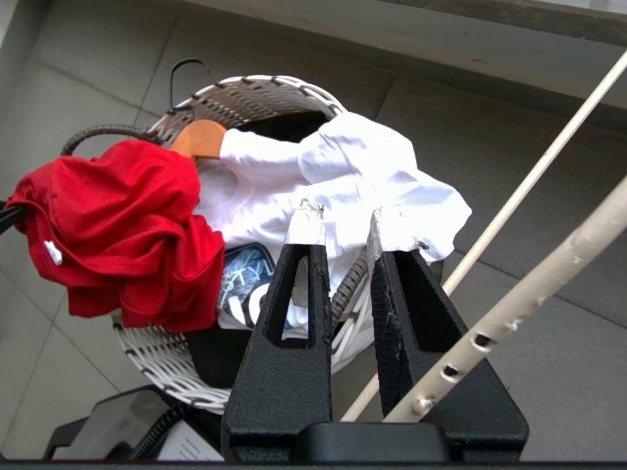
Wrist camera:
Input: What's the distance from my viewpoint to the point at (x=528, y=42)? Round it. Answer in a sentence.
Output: From the lens, the point at (x=528, y=42) is about 18 inches away.
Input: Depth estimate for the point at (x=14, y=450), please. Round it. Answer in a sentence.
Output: The depth at the point at (x=14, y=450) is 44 inches.
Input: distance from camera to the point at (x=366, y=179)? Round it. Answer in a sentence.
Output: The point at (x=366, y=179) is at a depth of 13 inches.
